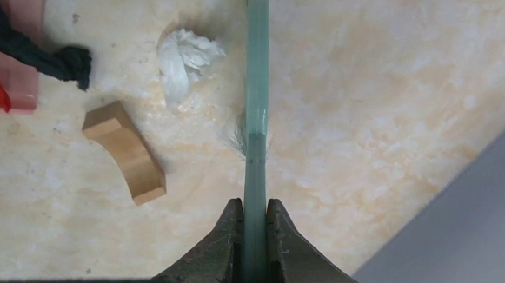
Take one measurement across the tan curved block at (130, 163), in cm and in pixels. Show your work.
Real size ≈ 7.8 cm
Edge pixels: (96, 109), (153, 198)
Apparent size = √((153 - 96)² + (198 - 109)²) = 106 px
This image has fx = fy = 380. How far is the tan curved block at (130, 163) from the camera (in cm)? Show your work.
Distance from the camera = focal length × real size / apparent size = 380 × 7.8 / 106 = 28.0 cm
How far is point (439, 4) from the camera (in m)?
0.28
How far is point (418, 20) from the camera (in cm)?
28.4
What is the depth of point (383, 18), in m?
0.28
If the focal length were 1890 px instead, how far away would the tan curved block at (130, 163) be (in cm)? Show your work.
Distance from the camera = focal length × real size / apparent size = 1890 × 7.8 / 106 = 139.1 cm
